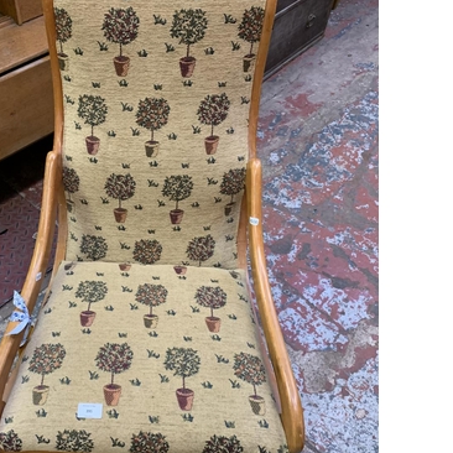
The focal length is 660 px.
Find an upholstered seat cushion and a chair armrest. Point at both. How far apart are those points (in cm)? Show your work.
Upholstered seat cushion: pixel (146, 366), depth ≈ 118.7 cm
Chair armrest: pixel (271, 316), depth ≈ 117.7 cm
Difference across the image ≈ 24.0 cm
Depth difference = 118.7 - 117.7 = 1.0 cm
Straight-line distance = √(difference across the image² + depth difference²) = √(24.0² + 1.0²) = 24.0 cm
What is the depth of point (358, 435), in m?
1.48
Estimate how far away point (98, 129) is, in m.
1.28
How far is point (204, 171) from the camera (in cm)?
130.1
